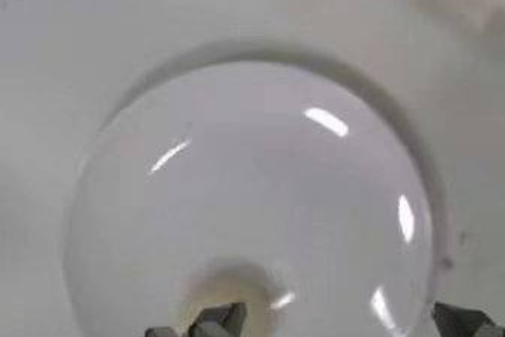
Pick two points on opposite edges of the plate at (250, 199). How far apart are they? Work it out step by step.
Real size: about 30.1 cm
Edge pixels: (66, 234), (426, 197)
Size in the image = sqrt((426 - 66)^2 + (234 - 197)^2) = 362 px
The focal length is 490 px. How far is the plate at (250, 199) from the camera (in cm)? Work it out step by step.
Distance from the camera = focal length * real size / size in the image = 490 * 30.1 / 362 = 40.7 cm
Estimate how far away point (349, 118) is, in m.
0.419
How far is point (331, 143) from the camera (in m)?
0.425
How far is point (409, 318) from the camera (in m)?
0.439
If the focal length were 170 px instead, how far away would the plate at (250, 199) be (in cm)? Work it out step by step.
Distance from the camera = focal length * real size / size in the image = 170 * 30.1 / 362 = 14.1 cm
